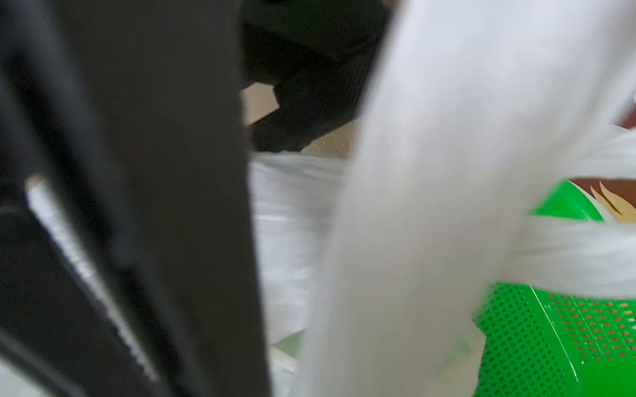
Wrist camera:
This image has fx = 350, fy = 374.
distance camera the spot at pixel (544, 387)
37.5 cm
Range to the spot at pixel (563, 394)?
38.1 cm
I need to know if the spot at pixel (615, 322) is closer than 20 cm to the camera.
Nope
